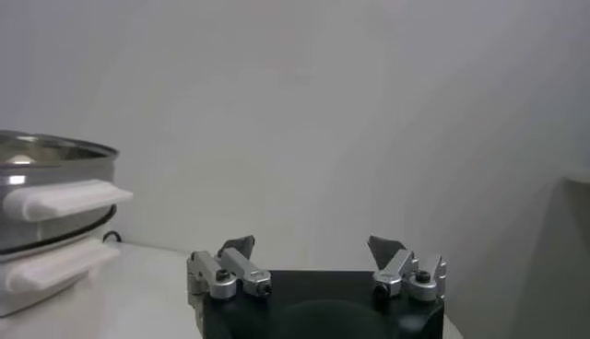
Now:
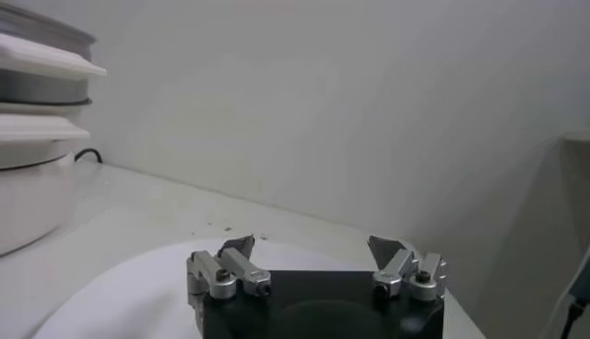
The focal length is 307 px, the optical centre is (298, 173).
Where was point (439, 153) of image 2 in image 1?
[446, 205]
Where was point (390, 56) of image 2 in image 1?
[387, 119]
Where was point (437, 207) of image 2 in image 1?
[451, 257]
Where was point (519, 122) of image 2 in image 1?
[520, 168]
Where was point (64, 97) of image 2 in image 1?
[95, 218]
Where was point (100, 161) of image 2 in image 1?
[119, 241]
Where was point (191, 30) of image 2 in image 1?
[198, 112]
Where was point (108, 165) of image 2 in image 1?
[127, 244]
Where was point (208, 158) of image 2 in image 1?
[223, 229]
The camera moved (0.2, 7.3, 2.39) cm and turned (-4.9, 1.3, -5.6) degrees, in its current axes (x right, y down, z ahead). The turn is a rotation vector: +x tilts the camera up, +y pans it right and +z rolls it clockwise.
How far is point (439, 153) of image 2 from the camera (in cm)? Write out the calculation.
Same point in image 1: (446, 205)
Lens distortion: small
With the camera's turn undone = (446, 205) rotated by (4.9, -1.3, 5.6) degrees = (434, 192)
Shift in y = 192 - 153 = 39 px
Pixels from centre = 192 - 173 = 19 px
Depth = (focal length * move down - pixels from centre * move ahead) / shift = (307 * 7.3 - 19 * 2.39) / 39 = (2241.1 - 45.41) / 39 = 2195.69 / 39 = 56.3 cm
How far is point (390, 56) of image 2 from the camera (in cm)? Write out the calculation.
Same point in image 1: (387, 119)
Lens distortion: small
With the camera's turn undone = (387, 119) rotated by (4.9, -1.3, 5.6) degrees = (387, 101)
Shift in y = 101 - 56 = 45 px
Pixels from centre = 101 - 173 = -72 px
Depth = (focal length * move down - pixels from centre * move ahead) / shift = (307 * 7.3 - (-72) * 2.39) / 45 = (2241.1 - (-172.08)) / 45 = 2413.18 / 45 = 53.6 cm
